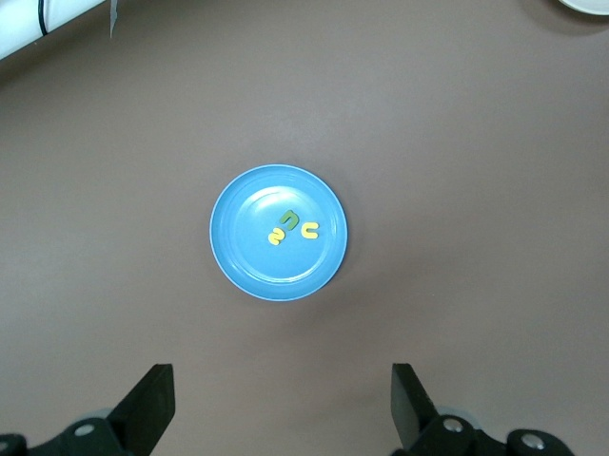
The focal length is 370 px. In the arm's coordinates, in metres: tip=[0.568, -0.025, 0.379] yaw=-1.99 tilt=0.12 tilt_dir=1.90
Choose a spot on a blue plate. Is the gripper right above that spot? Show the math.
Blue plate: pixel (278, 227)
Going straight down, the gripper lands at: (324, 230)
Error right in the image ≈ -0.067 m
Error up in the image ≈ 0.005 m
Image right, in the arm's axes = (cos(yaw), sin(yaw)) = (cos(-1.99), sin(-1.99)) = (-0.407, -0.913)
Image up, in the arm's axes = (-sin(yaw), cos(yaw)) = (0.913, -0.407)
Move = error right × image right + error up × image up = -0.067 × (-0.407, -0.913) + 0.005 × (0.913, -0.407) = (0.032, 0.059) m
New position = tip + move = (0.568, -0.025) + (0.032, 0.059) = (0.600, 0.034) m
Distance to move = √(0.032² + 0.059²) = 0.067 m
Lined up (within 0.02 m)? 0.067 ≥ 0.02, so no
